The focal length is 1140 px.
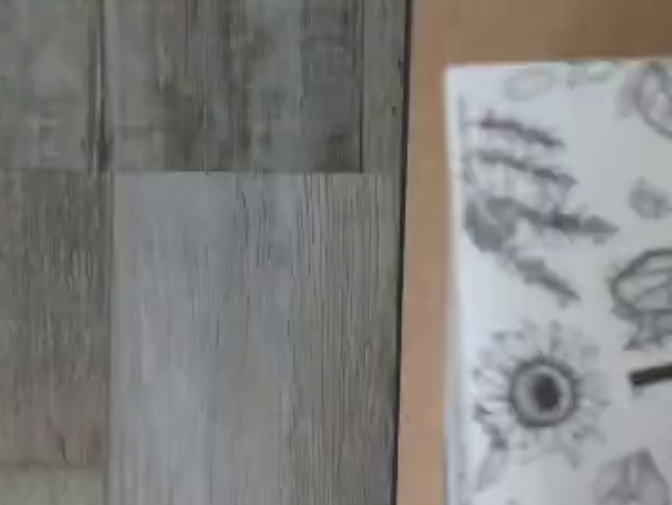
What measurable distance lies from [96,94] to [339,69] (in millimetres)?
80

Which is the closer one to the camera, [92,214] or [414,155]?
[414,155]

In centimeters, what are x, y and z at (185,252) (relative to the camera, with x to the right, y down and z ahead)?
(-4.9, 0.0, 38.2)

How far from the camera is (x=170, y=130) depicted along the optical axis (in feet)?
1.255

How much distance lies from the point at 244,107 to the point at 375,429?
0.375 ft

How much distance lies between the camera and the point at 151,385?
15.07 inches

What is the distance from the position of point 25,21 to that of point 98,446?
141mm

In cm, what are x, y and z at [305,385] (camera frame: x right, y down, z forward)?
(-1.0, 4.4, 37.9)

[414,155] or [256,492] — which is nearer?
[414,155]

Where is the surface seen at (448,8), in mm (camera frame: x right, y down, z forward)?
(30, -65, 303)

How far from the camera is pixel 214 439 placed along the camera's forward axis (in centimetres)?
38.1

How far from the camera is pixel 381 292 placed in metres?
0.377

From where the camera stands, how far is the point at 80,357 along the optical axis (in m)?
0.384

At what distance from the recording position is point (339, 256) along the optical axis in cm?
37.8

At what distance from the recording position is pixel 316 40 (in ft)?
1.244

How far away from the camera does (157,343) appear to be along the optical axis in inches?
15.07

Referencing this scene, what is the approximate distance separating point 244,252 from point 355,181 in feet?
0.141

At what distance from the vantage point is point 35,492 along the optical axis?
1.263 feet

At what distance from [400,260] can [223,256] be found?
0.058 meters

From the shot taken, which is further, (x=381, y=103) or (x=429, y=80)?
(x=381, y=103)

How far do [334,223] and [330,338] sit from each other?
0.038m
